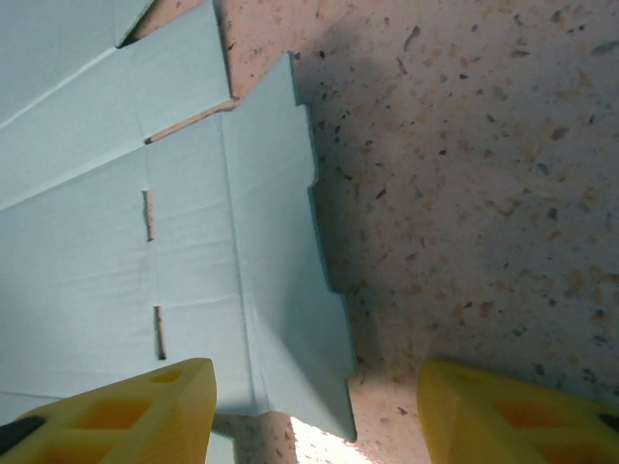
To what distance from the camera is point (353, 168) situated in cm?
10.5

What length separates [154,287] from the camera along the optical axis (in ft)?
0.479

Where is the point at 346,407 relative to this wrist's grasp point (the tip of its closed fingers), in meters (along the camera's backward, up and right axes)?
(-0.005, -0.010, 0.008)

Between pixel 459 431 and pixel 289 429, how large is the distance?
0.061m

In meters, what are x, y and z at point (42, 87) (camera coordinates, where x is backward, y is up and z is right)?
(-0.192, 0.076, -0.138)

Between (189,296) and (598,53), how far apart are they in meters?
0.133

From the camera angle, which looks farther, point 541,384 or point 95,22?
point 95,22

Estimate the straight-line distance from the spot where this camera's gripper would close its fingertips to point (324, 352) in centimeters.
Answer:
1.0

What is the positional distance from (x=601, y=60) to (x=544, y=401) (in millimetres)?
69

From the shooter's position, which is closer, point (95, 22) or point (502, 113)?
point (502, 113)

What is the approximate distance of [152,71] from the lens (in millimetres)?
148

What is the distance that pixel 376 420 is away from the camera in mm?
100

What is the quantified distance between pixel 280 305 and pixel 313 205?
0.105ft

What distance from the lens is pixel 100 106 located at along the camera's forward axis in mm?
166

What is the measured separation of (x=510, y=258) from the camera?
3.34 inches

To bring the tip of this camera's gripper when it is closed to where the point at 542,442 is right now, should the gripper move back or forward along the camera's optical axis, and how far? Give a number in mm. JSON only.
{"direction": "back", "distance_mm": 36}

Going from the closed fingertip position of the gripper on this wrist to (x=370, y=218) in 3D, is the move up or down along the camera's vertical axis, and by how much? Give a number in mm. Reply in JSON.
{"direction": "up", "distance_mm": 39}

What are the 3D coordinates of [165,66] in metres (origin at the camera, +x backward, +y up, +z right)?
(-0.144, 0.065, -0.055)

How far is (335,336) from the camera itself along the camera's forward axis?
100 mm

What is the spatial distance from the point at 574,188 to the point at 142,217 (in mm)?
141

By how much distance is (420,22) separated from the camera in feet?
0.314

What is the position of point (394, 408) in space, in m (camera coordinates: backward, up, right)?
(-0.098, -0.045, 0.022)

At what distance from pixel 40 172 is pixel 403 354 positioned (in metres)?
0.199

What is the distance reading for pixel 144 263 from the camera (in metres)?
0.149

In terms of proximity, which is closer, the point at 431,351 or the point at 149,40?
the point at 431,351

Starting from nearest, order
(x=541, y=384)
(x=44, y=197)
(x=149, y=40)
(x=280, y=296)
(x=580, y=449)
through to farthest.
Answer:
(x=580, y=449)
(x=541, y=384)
(x=280, y=296)
(x=149, y=40)
(x=44, y=197)

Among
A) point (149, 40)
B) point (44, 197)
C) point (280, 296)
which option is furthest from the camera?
point (44, 197)
